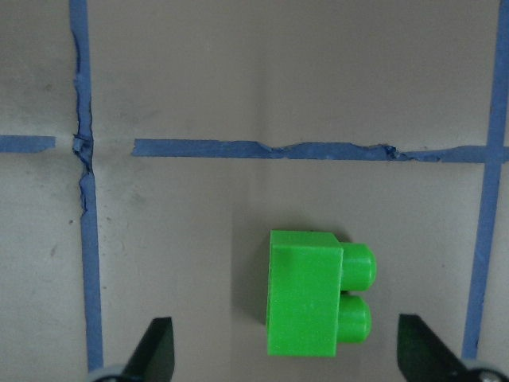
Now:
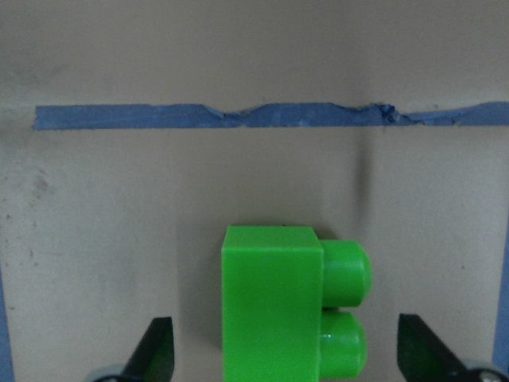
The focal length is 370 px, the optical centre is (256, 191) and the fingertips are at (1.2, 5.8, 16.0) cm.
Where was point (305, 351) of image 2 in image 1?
[326, 324]
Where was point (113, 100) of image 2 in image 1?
[191, 137]
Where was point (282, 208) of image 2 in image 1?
[311, 218]
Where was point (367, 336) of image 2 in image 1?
[371, 315]
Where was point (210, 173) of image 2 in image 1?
[259, 190]
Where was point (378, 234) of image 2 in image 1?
[381, 239]
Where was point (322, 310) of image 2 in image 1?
[340, 294]
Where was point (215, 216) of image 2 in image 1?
[262, 222]
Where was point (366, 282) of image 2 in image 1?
[372, 274]
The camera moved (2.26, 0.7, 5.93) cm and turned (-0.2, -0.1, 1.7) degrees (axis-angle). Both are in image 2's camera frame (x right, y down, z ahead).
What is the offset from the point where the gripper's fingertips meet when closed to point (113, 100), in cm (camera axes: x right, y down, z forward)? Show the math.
In image 1: (191, 137)
Lens distortion: small
Without the rotation = (191, 137) rotated by (0.2, 0.1, -1.7) degrees = (190, 138)
Shift in x = 190 - 113 = 77 px
Pixels from centre = 190 - 256 = -66 px
Depth = (focal length × move right - pixels from centre × move ahead) / shift = (370 × 2.26 - (-66) × 5.93) / 77 = (836.2 - (-391.38)) / 77 = 1227.58 / 77 = 15.9 cm
Right of the camera = (x - centre x) × depth / focal length = (113 - 256) × 15.9 / 370 = -6.1 cm
Down from the camera = (y - centre y) × depth / focal length = (100 - 191) × 15.9 / 370 = -3.9 cm
Offset = (right, down, depth) - fingertips = (-6.1, -3.9, 15.9) - (1.2, 5.8, 16.0) = (-7.3, -9.7, -0.1) cm
If I closed now, would that point be between the fingertips? no
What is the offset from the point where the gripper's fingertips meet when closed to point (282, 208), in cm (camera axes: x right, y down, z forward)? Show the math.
In image 1: (311, 218)
Lens distortion: small
Without the rotation = (311, 218) rotated by (0.2, 0.1, -1.7) degrees = (312, 215)
Shift in x = 312 - 282 = 30 px
Pixels from centre = 312 - 256 = 56 px
Depth = (focal length × move right - pixels from centre × move ahead) / shift = (370 × 2.26 - 56 × 5.93) / 30 = (836.2 - 332.08) / 30 = 504.12 / 30 = 16.8 cm
Right of the camera = (x - centre x) × depth / focal length = (282 - 256) × 16.8 / 370 = 1.2 cm
Down from the camera = (y - centre y) × depth / focal length = (208 - 191) × 16.8 / 370 = 0.8 cm
Offset = (right, down, depth) - fingertips = (1.2, 0.8, 16.8) - (1.2, 5.8, 16.0) = (0.0, -5.0, 0.8) cm
If I closed now, would that point be between the fingertips? no
